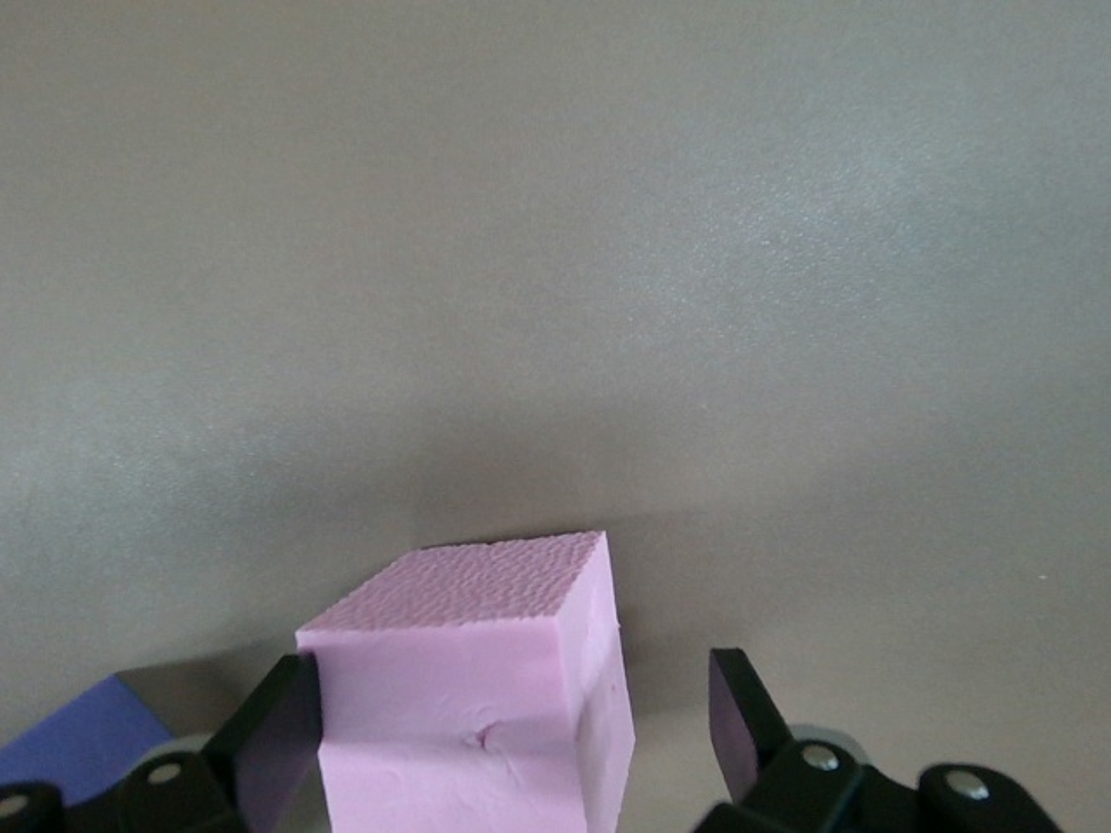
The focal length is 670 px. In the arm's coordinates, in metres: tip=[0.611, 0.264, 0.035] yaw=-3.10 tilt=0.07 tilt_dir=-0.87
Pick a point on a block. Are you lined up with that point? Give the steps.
Block: pixel (476, 695)
Spot straight below the gripper: (515, 663)
Error right in the picture ≈ -0.006 m
Error up in the picture ≈ 0.002 m
Picture right, in the arm's axes = (cos(yaw), sin(yaw)) = (cos(-3.10), sin(-3.10)) = (-0.999, -0.042)
Picture up, in the arm's axes = (-sin(yaw), cos(yaw)) = (0.042, -0.999)
Move = error right * picture right + error up * picture up = -0.006 * (-0.999, -0.042) + 0.002 * (0.042, -0.999) = (0.006, -0.002) m
Target = tip + move = (0.611, 0.264) + (0.006, -0.002) = (0.617, 0.262) m
Length of the move = sqrt(0.006^2 + (-0.002)^2) = 0.006 m
Lined up (within 0.02 m)? 0.006 < 0.02, so yes
